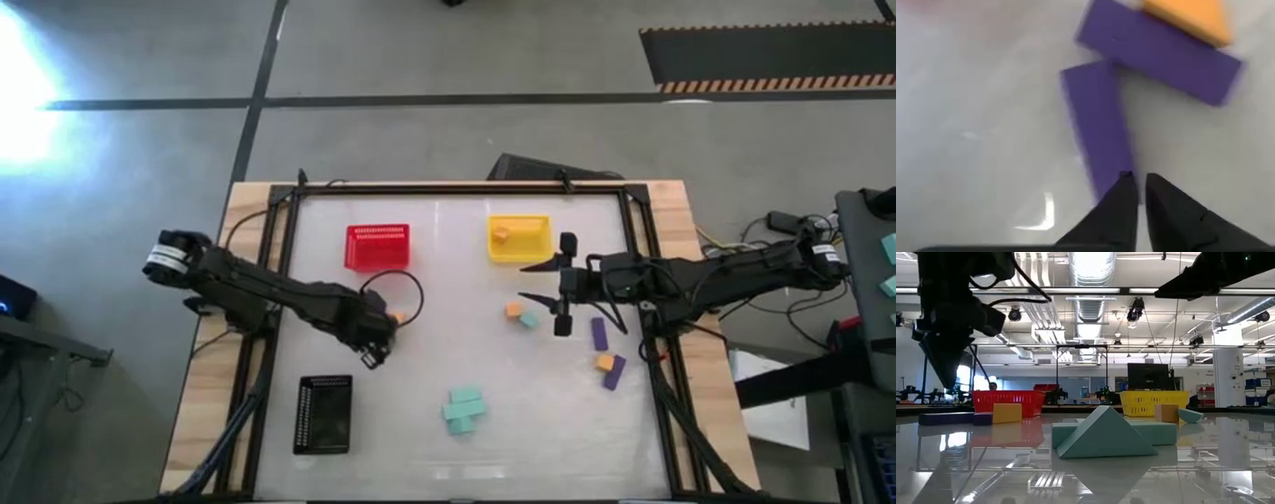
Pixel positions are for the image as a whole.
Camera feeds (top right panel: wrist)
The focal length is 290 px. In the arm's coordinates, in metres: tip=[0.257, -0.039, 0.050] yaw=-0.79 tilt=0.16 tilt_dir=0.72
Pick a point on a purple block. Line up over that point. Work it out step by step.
Purple block: pixel (1096, 127)
Where the gripper would land: (1134, 157)
Gap right in the image ≈ -0.018 m
Gap up in the image ≈ 0.017 m
Image right, in the arm's axes = (cos(yaw), sin(yaw)) = (cos(-0.79), sin(-0.79)) = (0.704, -0.710)
Image up, in the arm's axes = (-sin(yaw), cos(yaw)) = (0.710, 0.704)
Move = gap right × image right + gap up × image up = -0.018 × (0.704, -0.710) + 0.017 × (0.710, 0.704) = (-0.001, 0.025) m
New position = tip + move = (0.257, -0.039) + (-0.001, 0.025) = (0.256, -0.014) m
Distance to move = √((-0.001)² + 0.025²) = 0.025 m
Already lined up (within 0.02 m)? 0.025 ≥ 0.02, so no
